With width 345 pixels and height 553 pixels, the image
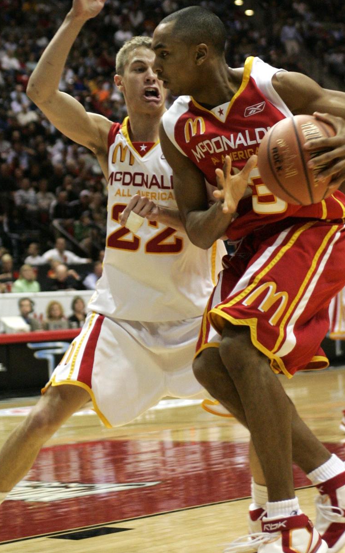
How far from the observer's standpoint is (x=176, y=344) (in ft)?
22.0

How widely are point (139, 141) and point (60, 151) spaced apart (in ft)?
71.5

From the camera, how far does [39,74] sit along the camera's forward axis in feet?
21.3

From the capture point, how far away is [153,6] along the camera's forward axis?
3749 centimetres

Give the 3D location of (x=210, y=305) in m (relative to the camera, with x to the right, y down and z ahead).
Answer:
(0.12, 0.10, 5.73)

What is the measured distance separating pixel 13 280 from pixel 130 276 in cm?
1467

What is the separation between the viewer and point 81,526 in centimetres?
691

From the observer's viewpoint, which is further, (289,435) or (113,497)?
(113,497)

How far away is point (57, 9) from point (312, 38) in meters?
7.76

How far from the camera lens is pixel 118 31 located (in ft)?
115

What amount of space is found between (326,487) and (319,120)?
1224mm

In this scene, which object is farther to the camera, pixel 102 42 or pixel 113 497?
pixel 102 42

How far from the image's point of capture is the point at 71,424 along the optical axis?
14274mm

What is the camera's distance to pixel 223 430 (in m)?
12.7

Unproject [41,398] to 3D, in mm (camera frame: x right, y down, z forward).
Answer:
(-467, 435, 6274)

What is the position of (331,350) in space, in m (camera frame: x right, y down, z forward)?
(2.03, 0.95, 22.59)

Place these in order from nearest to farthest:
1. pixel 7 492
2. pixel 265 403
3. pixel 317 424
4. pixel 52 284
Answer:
pixel 265 403 < pixel 7 492 < pixel 317 424 < pixel 52 284

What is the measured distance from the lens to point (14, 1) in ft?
110

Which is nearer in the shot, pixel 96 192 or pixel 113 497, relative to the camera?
pixel 113 497

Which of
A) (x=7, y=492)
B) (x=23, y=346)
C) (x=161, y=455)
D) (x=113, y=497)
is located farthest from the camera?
(x=23, y=346)

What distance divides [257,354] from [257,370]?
62 millimetres

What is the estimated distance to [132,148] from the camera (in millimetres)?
6940

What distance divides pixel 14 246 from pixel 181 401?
7.67 meters
